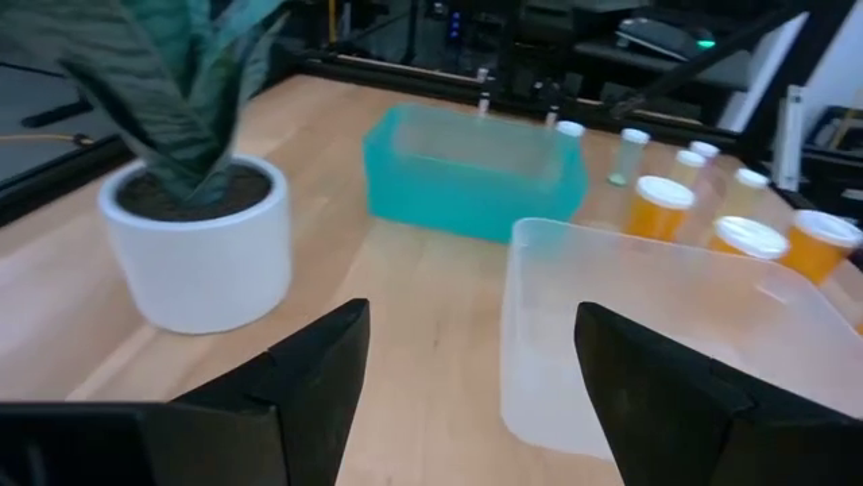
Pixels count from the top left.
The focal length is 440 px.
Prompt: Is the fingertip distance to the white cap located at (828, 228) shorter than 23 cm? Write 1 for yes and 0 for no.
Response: 0

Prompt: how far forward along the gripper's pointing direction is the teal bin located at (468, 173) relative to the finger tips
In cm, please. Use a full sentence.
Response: The remaining forward travel before the fingers are even with the teal bin located at (468, 173) is 25.4 cm.

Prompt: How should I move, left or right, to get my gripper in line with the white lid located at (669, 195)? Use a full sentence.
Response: Measured against the claw, the white lid located at (669, 195) lies right.

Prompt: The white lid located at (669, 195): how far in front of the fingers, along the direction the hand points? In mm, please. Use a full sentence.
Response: The forward distance from the fingertips along the tool axis to the white lid located at (669, 195) is 257 mm.

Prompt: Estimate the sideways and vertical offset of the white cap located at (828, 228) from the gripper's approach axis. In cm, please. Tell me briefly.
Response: Move the gripper 30.6 cm right and 4.9 cm down.

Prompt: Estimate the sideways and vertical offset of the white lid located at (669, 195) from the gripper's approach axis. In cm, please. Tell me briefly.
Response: The gripper should go 18.3 cm right and 2.7 cm down.

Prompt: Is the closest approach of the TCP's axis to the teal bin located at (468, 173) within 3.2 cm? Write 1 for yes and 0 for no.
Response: 1

